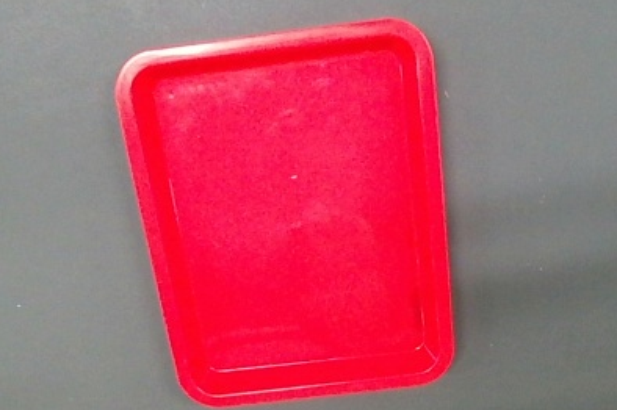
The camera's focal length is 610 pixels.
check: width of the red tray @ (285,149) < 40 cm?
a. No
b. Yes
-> b. Yes
